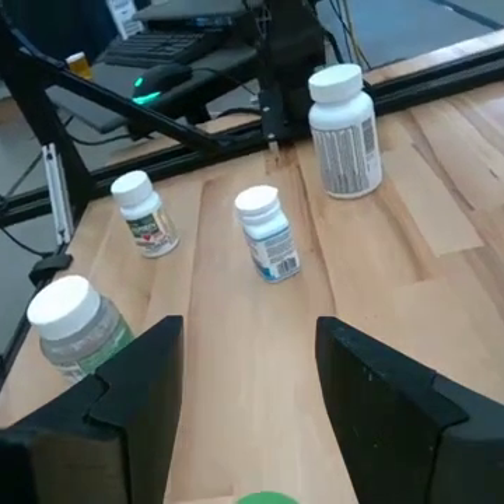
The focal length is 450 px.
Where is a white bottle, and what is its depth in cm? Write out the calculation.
Pixel: (342, 112)
Endpoints: (335, 65), (352, 196)
Size in pixels = √((352 − 335)² + (196 − 65)²) = 132 px
True size ≈ 13.7 cm
Distance from the camera = focal length × true size / size in pixels = 450 × 13.7 / 132 = 46.7 cm
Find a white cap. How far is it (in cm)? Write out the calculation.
Pixel: (65, 307)
Endpoints: (38, 328), (90, 286)
Size in pixels = √((90 − 38)² + (328 − 286)²) = 67 px
True size ≈ 4.5 cm
Distance from the camera = focal length × true size / size in pixels = 450 × 4.5 / 67 = 30.2 cm
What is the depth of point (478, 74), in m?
0.597
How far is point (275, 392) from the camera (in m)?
0.341
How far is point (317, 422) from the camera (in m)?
0.311
